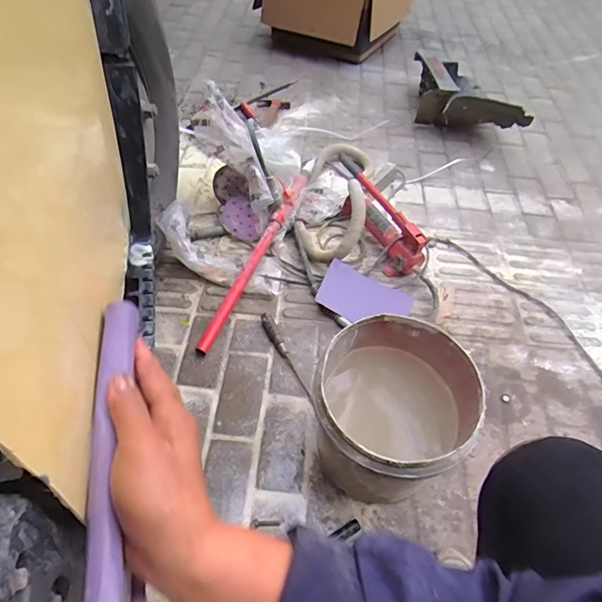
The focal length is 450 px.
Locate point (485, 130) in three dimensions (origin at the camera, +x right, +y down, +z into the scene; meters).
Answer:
(0.668, -0.619, 1.625)

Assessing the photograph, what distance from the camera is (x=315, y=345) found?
3.413ft

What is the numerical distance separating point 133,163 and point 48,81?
0.404 ft

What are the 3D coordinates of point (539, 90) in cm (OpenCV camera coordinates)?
(115.6, -102.2, 217.5)

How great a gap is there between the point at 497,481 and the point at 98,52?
583mm

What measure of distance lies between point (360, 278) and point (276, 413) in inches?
16.12

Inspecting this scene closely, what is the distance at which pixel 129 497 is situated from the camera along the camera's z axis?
0.292 metres

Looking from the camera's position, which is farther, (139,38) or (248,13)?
(248,13)

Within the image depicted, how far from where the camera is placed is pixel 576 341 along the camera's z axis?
3.497ft

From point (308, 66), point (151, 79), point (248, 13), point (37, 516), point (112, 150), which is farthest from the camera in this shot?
point (248, 13)

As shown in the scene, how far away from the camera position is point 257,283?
3.700ft

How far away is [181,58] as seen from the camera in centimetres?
197.8

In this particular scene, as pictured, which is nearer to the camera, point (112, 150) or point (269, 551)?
point (269, 551)

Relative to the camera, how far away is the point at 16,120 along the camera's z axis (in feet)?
1.455

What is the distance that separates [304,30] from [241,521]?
2.015 m

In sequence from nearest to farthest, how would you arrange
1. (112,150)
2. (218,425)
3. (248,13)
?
1. (112,150)
2. (218,425)
3. (248,13)

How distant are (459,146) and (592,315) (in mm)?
775

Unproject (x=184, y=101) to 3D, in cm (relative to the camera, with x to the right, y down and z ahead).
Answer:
(-46.4, -79.3, 178.2)

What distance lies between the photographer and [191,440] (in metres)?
0.334

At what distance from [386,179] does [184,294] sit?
74.4cm

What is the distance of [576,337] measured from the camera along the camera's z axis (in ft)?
3.538

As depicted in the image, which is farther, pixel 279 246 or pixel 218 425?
pixel 279 246

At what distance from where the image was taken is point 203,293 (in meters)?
1.131
